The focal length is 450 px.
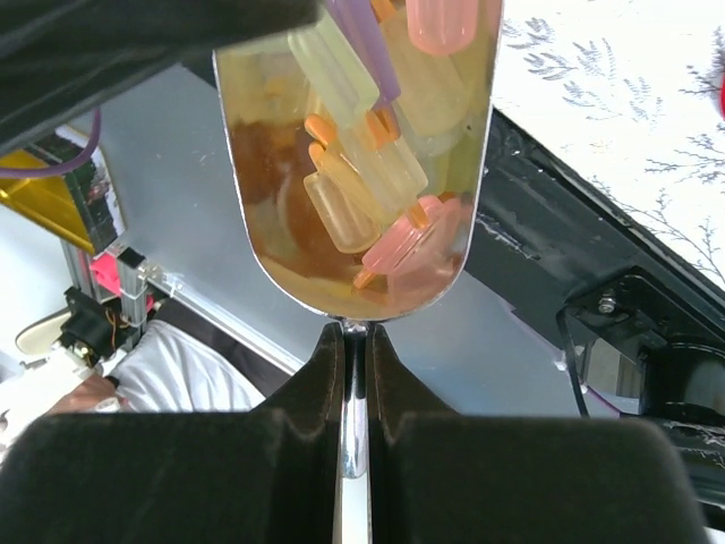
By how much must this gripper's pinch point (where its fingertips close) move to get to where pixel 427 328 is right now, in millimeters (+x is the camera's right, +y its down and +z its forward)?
(71, 36, 332)

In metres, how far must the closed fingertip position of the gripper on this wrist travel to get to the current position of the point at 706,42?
0.22

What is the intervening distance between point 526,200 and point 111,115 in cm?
40.8

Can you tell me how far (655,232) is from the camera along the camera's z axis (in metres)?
0.29

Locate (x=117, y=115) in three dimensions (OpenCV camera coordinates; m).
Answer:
(-0.247, -0.163, 0.443)

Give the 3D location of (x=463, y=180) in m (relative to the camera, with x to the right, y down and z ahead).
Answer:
(0.026, -0.025, 0.115)

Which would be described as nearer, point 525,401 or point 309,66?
point 309,66

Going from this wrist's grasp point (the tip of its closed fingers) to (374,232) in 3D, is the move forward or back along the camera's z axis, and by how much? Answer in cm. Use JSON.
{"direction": "back", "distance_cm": 3.0}

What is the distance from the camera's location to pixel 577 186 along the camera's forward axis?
29.1cm

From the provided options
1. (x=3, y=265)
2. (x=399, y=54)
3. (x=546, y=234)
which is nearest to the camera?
(x=399, y=54)

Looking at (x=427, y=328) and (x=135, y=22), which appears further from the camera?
(x=427, y=328)

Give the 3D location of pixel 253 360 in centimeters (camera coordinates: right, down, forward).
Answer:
(-23.6, 18.0, 95.6)

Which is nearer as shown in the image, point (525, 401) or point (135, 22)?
point (135, 22)

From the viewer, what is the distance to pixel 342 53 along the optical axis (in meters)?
0.10

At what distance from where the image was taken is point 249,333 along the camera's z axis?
2.318 ft

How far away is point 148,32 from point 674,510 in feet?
0.31

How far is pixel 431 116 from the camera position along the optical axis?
107mm

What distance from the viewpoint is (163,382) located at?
0.85m

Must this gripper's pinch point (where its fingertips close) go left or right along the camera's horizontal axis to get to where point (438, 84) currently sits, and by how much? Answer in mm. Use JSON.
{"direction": "right", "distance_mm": 19}

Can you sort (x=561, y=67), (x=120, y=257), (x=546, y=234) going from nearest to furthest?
(x=561, y=67), (x=546, y=234), (x=120, y=257)

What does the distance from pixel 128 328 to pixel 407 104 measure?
2.992ft

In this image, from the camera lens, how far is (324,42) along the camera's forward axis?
0.10 m

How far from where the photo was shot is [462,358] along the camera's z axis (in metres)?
0.50

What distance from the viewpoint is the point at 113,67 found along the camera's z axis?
0.269ft

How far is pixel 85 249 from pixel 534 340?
1.901 ft

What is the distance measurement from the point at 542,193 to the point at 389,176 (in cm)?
22.9

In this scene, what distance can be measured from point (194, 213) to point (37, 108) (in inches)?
18.06
